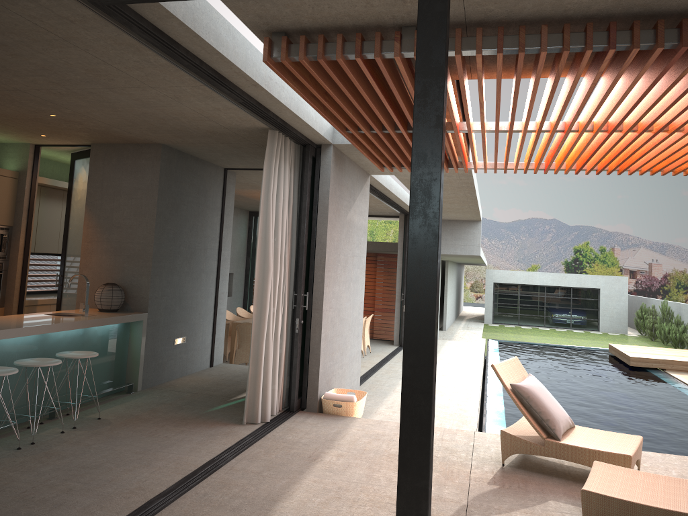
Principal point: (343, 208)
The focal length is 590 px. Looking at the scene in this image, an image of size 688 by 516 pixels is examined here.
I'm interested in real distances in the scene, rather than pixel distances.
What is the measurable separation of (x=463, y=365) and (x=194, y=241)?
6594 mm

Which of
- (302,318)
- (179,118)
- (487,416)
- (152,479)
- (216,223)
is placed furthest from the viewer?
(216,223)

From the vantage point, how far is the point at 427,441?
2.28 meters

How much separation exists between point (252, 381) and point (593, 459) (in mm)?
3111

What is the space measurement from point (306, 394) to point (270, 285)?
143 centimetres

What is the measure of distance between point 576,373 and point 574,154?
751 cm

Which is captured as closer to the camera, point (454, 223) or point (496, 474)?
point (496, 474)

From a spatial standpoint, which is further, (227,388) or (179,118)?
(227,388)

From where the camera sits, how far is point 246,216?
1640 centimetres

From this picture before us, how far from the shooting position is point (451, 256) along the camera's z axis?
1888 cm

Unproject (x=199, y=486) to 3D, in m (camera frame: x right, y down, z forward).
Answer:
(-1.02, 1.97, 4.20)

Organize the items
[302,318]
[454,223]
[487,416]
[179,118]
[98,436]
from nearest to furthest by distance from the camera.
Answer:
1. [98,436]
2. [179,118]
3. [302,318]
4. [487,416]
5. [454,223]

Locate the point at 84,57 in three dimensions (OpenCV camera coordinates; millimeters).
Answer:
(-1827, -1063, 4188)

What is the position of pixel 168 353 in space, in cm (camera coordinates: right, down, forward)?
(-223, 184, 756)

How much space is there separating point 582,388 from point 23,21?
33.3ft

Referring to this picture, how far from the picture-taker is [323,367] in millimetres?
6645

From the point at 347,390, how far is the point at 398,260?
25.6 ft

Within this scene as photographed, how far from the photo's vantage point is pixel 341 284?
24.1 ft

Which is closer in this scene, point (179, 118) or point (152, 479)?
point (152, 479)

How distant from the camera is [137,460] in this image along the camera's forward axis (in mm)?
4601

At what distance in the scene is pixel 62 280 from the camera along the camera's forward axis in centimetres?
804

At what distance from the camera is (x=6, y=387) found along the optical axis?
5236mm

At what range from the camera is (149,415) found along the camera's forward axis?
5.91 meters
